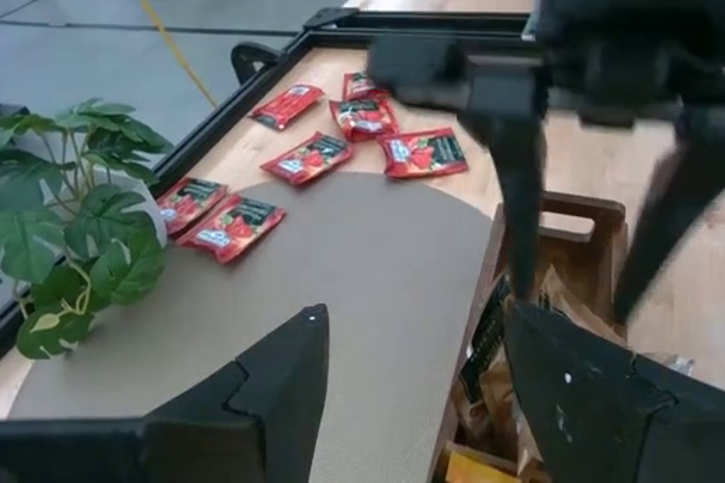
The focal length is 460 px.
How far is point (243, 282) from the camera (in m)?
0.357
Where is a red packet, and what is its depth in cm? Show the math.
Location: (321, 153)
Opposite edges: (281, 176), (342, 140)
Apparent span = √((342 - 281)² + (176 - 140)²) = 71 px
Real span ≈ 7.3 cm
Distance from the camera = focal length · real span / apparent span = 460 · 7.3 / 71 = 47.3 cm
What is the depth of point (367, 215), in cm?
38.5
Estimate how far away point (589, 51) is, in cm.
14.5
